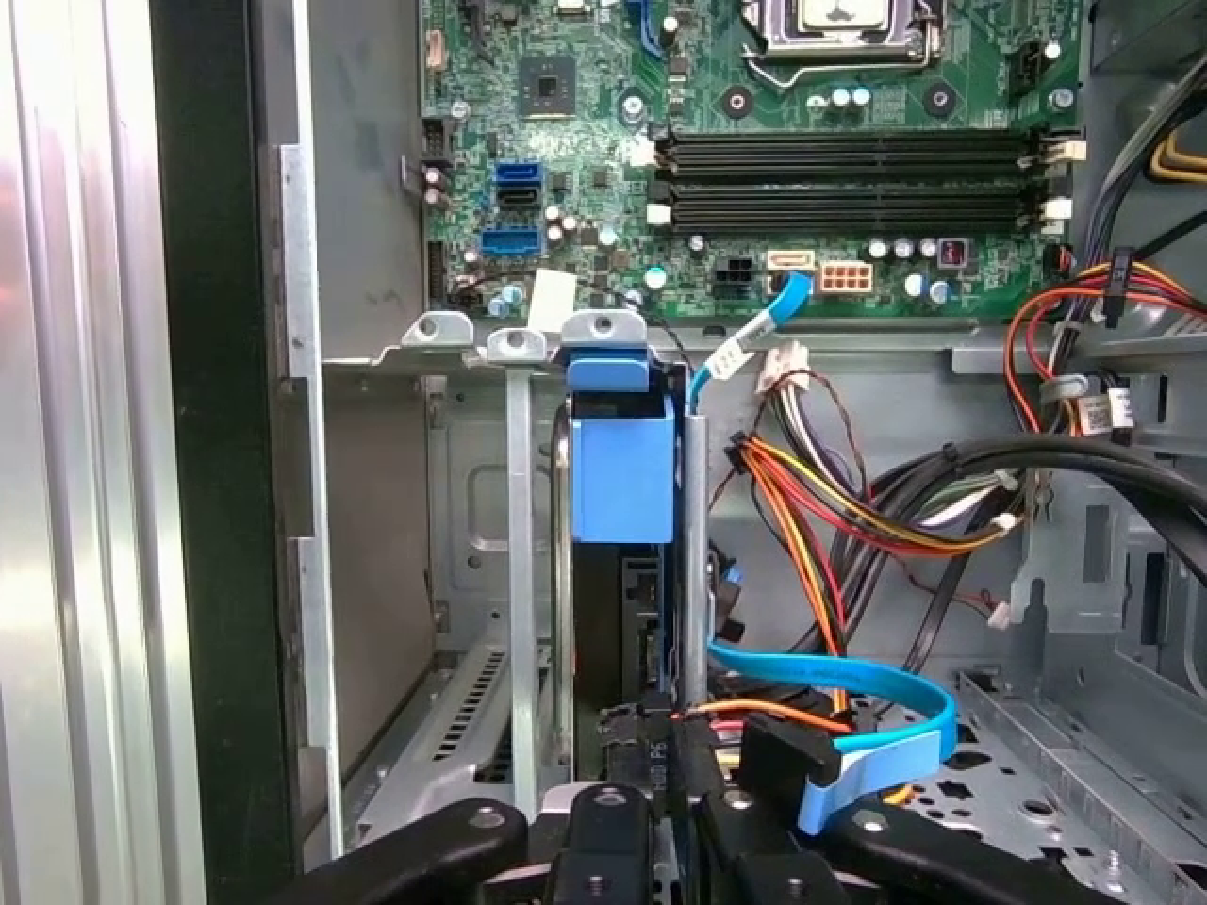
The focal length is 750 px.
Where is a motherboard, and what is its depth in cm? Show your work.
Pixel: (672, 151)
Endpoints: (423, 159), (1081, 159)
Size in the image = 1081 - 423 = 658 px
Actual size ≈ 24.0 cm
Depth = focal length · actual size / size in the image = 750 · 24.0 / 658 = 27.4 cm
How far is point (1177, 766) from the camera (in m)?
0.229
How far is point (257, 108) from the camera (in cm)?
13.9
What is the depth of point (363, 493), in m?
0.237
